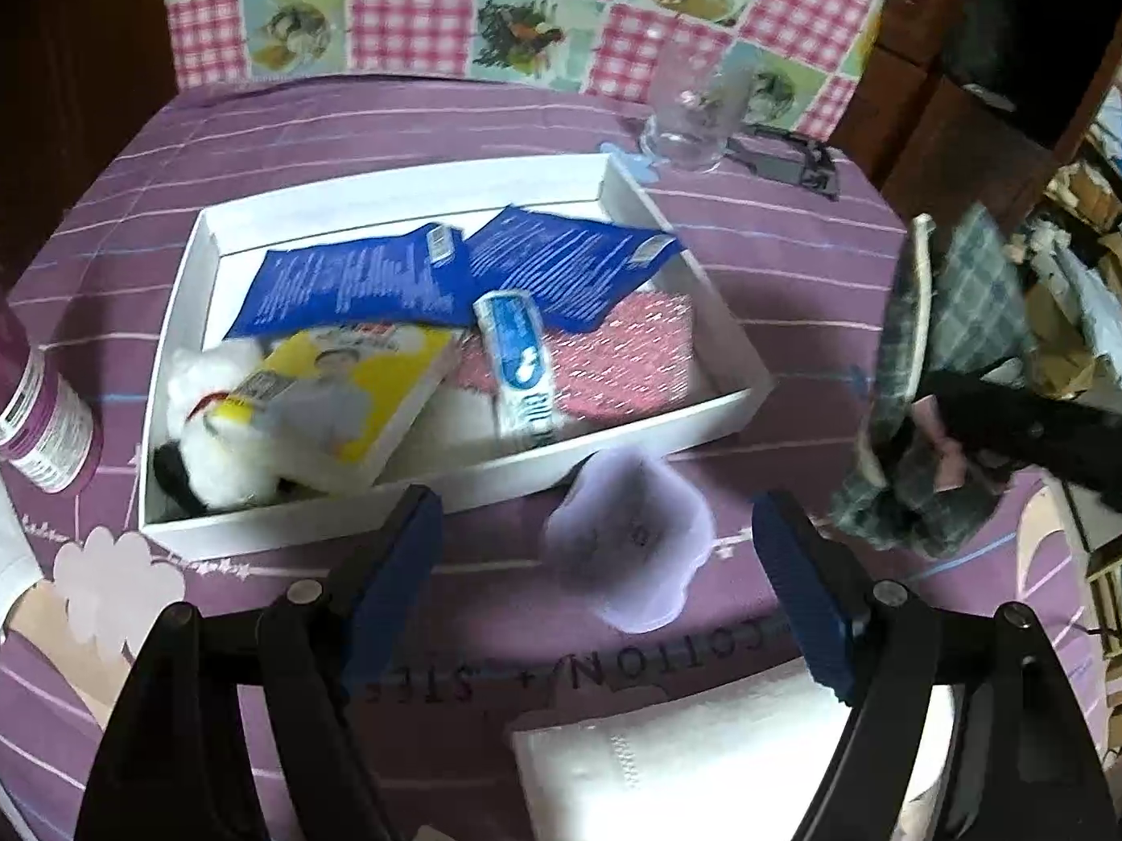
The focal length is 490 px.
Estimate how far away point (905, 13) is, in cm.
37.0
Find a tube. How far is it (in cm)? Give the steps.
Position in the image: (517, 368)
Edges: (504, 290), (532, 434)
Apparent size = √((532 - 504)² + (434 - 290)²) = 147 px
Physical size ≈ 6.2 cm
Depth = focal length × physical size / apparent size = 490 × 6.2 / 147 = 20.7 cm
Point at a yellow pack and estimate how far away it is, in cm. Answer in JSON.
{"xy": [360, 391], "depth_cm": 15.8}
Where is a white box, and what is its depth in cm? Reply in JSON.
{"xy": [472, 480], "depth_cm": 16.5}
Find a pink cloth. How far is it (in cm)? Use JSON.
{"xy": [633, 350], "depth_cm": 22.4}
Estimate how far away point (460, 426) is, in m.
0.209
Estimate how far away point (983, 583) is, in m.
0.201
